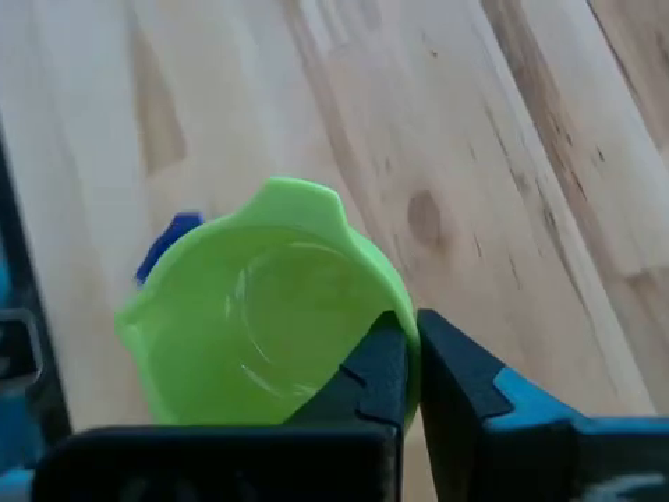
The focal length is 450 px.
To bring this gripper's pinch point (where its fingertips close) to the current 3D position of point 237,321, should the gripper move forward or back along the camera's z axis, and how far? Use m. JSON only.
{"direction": "forward", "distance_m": 0.023}

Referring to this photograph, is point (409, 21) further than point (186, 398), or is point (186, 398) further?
point (409, 21)

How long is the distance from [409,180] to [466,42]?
0.249 ft

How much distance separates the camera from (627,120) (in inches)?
7.84

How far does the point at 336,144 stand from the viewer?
0.246 meters

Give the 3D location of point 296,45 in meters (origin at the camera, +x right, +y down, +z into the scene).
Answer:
(-0.021, -0.116, 0.258)

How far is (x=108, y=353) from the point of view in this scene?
0.947ft

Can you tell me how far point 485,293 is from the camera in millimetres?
216

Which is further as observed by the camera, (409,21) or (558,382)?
(409,21)

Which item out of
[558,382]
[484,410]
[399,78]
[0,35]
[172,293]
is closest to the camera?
[484,410]

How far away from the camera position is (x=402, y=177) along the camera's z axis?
0.766ft

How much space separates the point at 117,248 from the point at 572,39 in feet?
0.919

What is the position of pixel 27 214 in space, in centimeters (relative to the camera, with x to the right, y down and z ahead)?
(-20.5, -2.5, 31.7)

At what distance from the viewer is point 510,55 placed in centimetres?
21.9

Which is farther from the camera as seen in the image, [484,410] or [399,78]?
[399,78]

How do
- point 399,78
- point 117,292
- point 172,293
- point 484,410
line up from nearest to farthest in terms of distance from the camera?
point 484,410
point 172,293
point 399,78
point 117,292

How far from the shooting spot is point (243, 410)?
125mm

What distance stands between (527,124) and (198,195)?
0.186 metres

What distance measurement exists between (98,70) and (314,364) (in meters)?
0.274

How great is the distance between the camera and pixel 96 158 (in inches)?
11.84

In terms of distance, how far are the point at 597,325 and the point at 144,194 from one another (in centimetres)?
26.2

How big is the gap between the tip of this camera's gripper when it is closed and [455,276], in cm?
12.1

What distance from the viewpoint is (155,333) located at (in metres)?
0.119

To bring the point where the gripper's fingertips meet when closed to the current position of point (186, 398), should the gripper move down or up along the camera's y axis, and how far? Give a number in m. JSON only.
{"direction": "down", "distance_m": 0.019}

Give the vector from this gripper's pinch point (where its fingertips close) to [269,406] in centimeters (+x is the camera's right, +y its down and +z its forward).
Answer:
(-3.7, 2.4, 1.9)

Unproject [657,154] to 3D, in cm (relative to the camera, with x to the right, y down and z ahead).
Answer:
(14.7, -4.4, 19.4)
